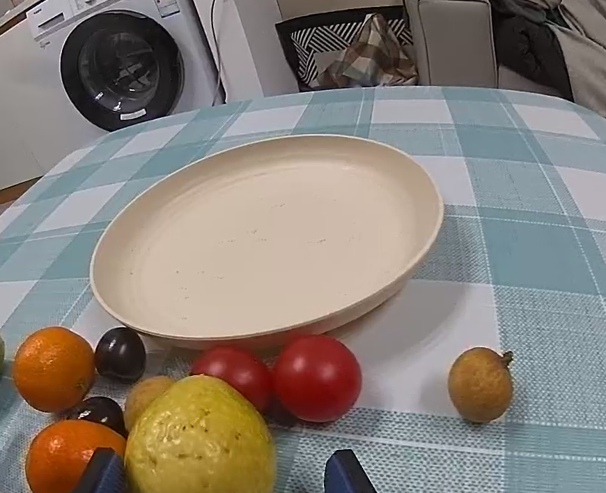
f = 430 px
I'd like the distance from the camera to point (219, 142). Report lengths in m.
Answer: 0.435 m
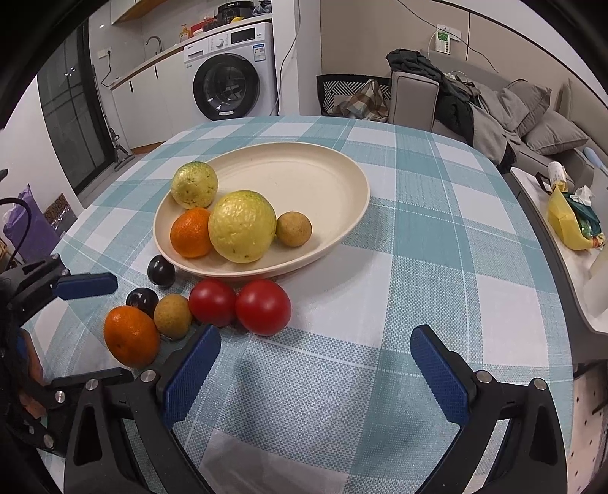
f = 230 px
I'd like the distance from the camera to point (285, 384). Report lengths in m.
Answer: 0.121 m
